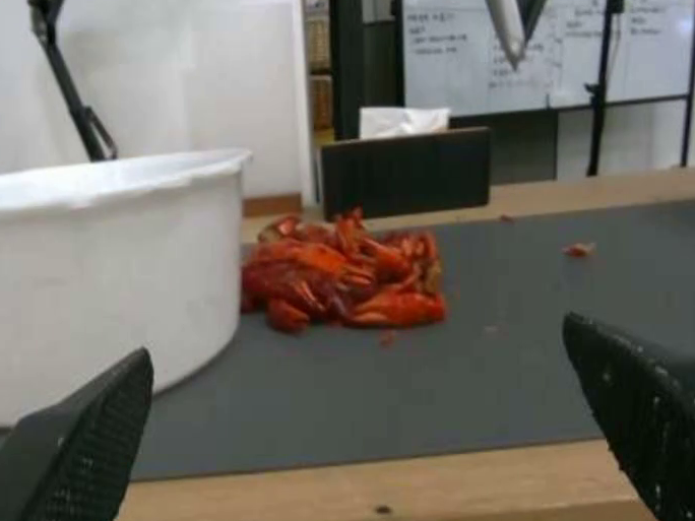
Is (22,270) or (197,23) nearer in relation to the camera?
(22,270)

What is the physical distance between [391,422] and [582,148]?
2.829 meters

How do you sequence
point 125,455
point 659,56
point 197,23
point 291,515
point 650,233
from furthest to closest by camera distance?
point 659,56, point 197,23, point 650,233, point 291,515, point 125,455

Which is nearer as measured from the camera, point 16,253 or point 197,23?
point 16,253

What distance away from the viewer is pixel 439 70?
96.56 inches

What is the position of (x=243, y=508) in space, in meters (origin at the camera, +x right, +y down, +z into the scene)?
(-0.042, 0.075, 0.193)

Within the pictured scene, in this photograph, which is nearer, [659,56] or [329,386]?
[329,386]

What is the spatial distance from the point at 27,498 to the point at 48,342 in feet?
0.646

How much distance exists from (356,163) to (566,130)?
7.783 ft

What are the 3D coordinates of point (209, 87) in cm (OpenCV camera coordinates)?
(-22.2, -20.7, 79.0)

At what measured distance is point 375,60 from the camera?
8.694ft

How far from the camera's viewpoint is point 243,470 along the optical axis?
0.212 meters

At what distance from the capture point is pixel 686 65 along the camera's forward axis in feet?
8.316

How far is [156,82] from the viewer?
0.789 m

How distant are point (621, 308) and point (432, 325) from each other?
0.127m

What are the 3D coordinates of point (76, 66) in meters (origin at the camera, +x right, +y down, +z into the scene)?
(-0.438, -0.235, 0.779)

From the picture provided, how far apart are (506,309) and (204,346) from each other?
208 mm

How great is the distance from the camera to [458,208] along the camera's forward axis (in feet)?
2.297

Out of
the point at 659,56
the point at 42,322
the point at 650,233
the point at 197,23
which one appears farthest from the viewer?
the point at 659,56

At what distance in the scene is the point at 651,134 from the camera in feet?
9.247

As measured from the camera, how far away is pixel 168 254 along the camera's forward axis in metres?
0.262

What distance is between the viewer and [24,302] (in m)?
0.228

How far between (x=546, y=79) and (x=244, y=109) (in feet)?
6.862
